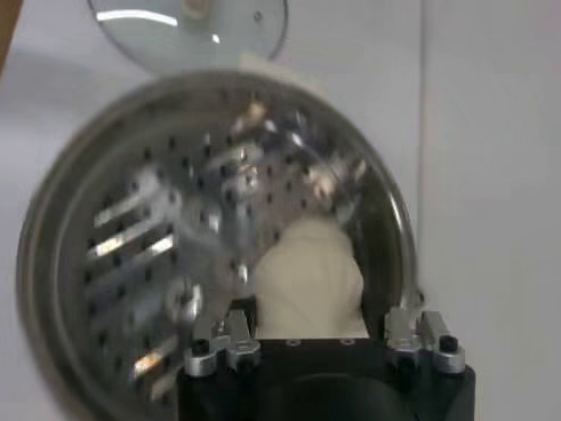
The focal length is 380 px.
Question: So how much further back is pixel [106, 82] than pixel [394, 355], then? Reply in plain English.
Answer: 35.6 cm, approximately.

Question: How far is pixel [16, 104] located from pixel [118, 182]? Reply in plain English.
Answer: About 24.7 cm.

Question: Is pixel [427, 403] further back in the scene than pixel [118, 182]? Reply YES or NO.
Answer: NO

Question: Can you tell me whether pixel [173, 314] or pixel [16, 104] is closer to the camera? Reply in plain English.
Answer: Pixel [173, 314].

